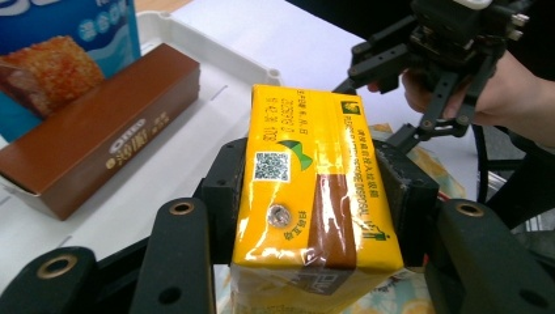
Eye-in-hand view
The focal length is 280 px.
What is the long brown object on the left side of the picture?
An Oreo box
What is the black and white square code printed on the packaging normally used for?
It is scanned with a phone or reader to open a link or get information.
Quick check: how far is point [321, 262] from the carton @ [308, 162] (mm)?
30 mm
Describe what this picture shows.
A black gripper holds a yellow drink carton above a table with a brown Oreo box and a blue snack package, while a person's hand holds a black mechanical device nearby.
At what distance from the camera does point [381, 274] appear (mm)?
It's roughly 72 mm from the lens.
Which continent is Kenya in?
Kenya is in Africa.
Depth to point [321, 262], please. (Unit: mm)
Maybe 69 mm.
